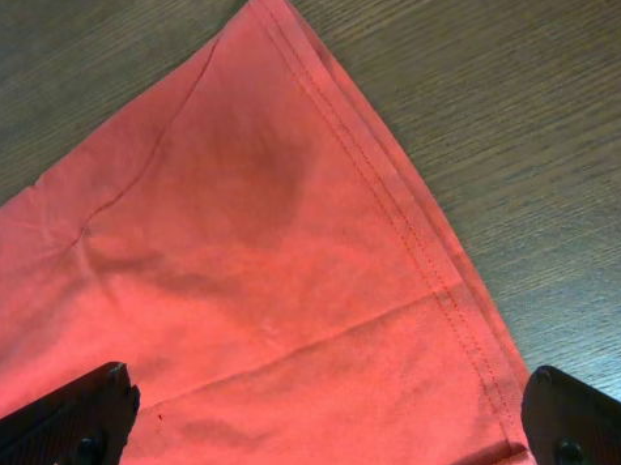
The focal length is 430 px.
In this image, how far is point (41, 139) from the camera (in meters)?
0.229

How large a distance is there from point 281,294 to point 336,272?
2.9cm

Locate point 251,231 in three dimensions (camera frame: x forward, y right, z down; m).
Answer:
(0.211, -0.029, 0.000)

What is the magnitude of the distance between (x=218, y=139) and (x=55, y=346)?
0.143m

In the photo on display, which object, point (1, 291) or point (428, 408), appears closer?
point (428, 408)

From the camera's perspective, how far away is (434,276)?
0.196 m

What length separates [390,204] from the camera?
0.199 m

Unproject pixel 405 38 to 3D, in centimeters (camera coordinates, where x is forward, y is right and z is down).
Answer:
(19.4, 4.4, -9.0)

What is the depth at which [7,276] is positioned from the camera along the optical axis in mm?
236

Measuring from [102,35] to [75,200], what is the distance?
8.6 centimetres

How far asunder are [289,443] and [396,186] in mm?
138

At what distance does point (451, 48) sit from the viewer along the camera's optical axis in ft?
0.625

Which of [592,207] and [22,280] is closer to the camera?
[592,207]

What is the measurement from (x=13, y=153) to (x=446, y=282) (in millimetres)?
235

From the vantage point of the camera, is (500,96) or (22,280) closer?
(500,96)

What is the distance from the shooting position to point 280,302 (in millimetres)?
209

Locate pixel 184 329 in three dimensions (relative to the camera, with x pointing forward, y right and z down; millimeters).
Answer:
(219, -64, 50)

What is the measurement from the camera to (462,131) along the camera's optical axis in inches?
7.54

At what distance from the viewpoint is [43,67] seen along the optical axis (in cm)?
22.7

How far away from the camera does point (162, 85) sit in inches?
8.46

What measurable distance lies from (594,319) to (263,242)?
157mm
